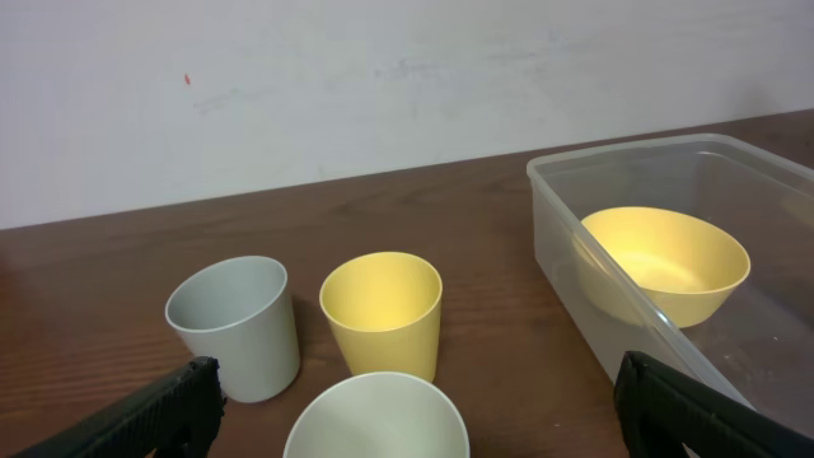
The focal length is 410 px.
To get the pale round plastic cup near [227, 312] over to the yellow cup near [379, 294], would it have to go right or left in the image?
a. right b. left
a
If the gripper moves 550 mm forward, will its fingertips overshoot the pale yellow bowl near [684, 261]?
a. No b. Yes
b
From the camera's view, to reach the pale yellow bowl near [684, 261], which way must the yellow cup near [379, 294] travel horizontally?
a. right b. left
a
